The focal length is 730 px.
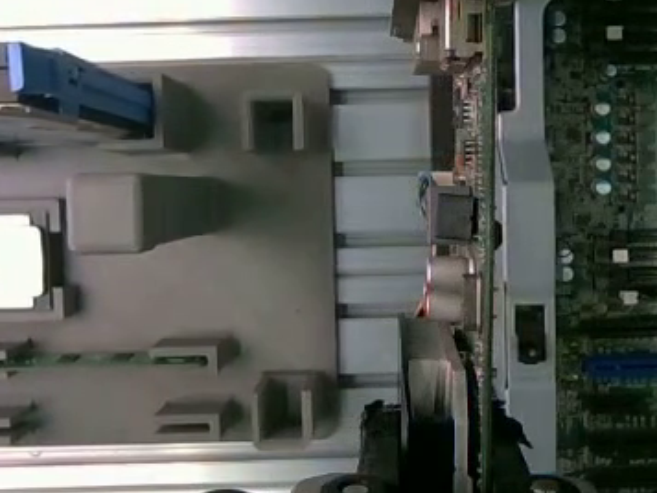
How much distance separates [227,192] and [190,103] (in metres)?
0.05

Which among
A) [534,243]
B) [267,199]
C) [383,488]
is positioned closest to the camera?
[383,488]

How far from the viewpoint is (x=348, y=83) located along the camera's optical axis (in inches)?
15.71

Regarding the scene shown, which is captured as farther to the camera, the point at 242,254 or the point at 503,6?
the point at 242,254

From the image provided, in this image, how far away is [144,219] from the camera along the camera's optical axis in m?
0.27

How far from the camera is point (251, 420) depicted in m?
0.41

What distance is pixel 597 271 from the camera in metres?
0.37

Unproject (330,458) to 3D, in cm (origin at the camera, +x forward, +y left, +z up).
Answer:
(41.6, -0.2, -12.0)

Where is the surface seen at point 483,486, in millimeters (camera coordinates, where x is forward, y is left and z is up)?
(120, -26, -40)

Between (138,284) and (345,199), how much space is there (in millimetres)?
122

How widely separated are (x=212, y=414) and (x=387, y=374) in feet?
0.32

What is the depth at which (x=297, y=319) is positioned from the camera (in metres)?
0.41

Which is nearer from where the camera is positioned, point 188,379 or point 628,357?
point 628,357

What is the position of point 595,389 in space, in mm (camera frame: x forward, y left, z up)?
(380, -143, -77)

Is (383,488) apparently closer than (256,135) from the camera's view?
Yes

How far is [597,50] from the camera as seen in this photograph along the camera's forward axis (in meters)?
0.36

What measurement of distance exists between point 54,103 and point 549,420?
0.21 meters

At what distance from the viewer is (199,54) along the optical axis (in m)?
0.41

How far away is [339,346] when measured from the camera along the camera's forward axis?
1.348 ft

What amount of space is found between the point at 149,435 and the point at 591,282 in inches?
10.05

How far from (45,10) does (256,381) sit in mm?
237

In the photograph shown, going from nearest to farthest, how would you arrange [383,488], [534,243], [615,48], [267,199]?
[383,488], [534,243], [615,48], [267,199]

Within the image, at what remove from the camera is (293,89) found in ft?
1.30
